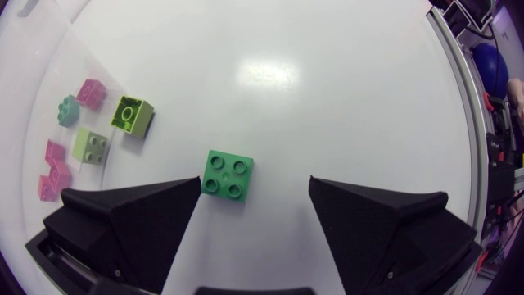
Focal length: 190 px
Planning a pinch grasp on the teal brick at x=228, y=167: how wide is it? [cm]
3.2 centimetres

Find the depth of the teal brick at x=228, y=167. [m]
0.125 metres

